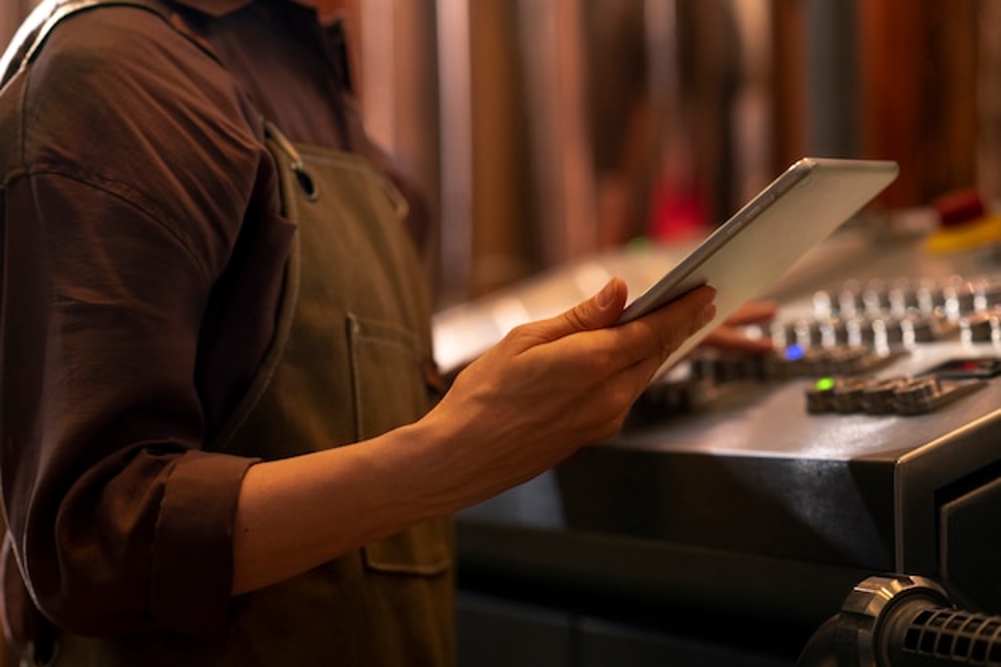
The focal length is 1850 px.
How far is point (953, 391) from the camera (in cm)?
121.1
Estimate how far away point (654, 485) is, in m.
1.293
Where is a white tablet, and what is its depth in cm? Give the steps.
Location: (769, 235)
Edges: (619, 322), (894, 162)
Size in the image = sqrt((894 - 619)**2 + (322 - 162)**2) = 318 px
Physical size ~ 19.3 cm
Depth = focal length * physical size / size in the image = 1850 * 19.3 / 318 = 112.3 cm
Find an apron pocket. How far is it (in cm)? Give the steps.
Location: (382, 413)
Edges: (373, 320), (418, 573)
Size in the image = sqrt((418 - 373)**2 + (573 - 320)**2) = 257 px
Physical size ~ 17.9 cm
Depth = focal length * physical size / size in the image = 1850 * 17.9 / 257 = 128.9 cm
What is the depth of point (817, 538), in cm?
117.9
